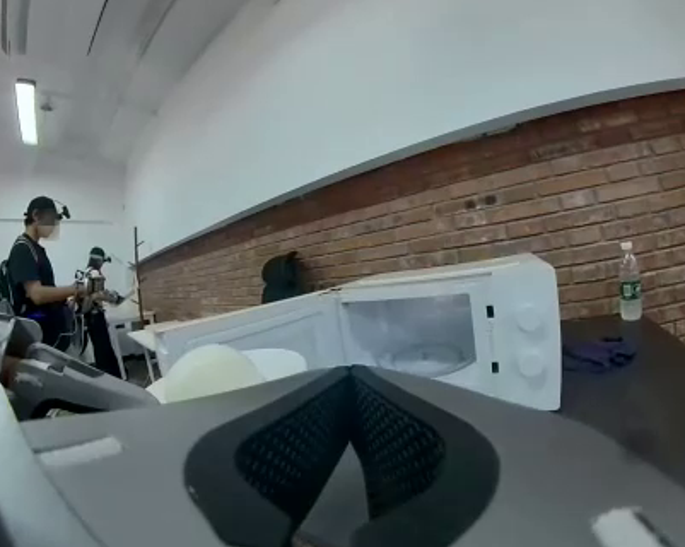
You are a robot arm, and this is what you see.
What's the range from the camera to the point at x=569, y=105?
A) 1.04 m B) 0.51 m
B) 0.51 m
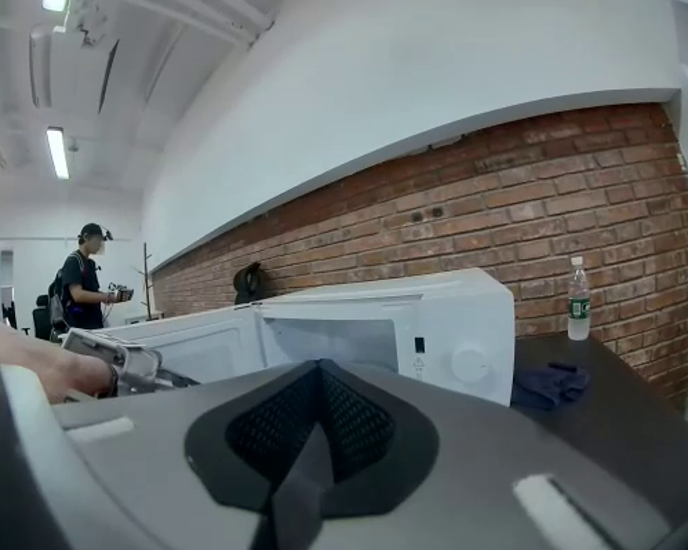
What's the range from the camera to the point at x=139, y=170?
A) 1.19 m B) 0.59 m C) 0.29 m D) 2.40 m
D) 2.40 m
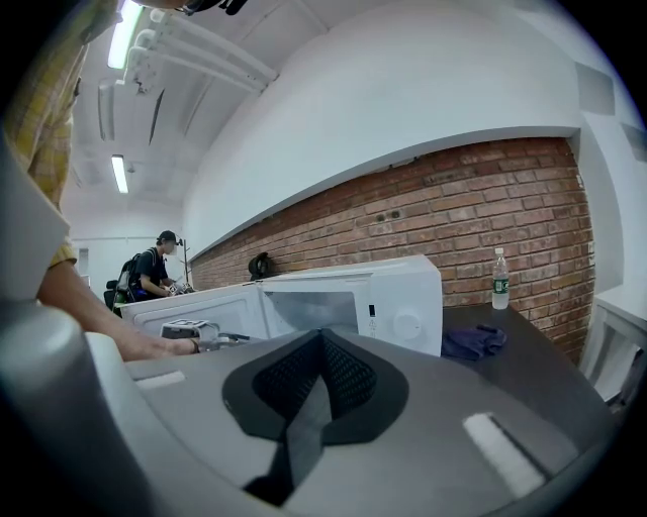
What's the range from the camera to the point at x=362, y=304?
A) 0.05 m B) 0.15 m C) 0.09 m D) 0.26 m
D) 0.26 m
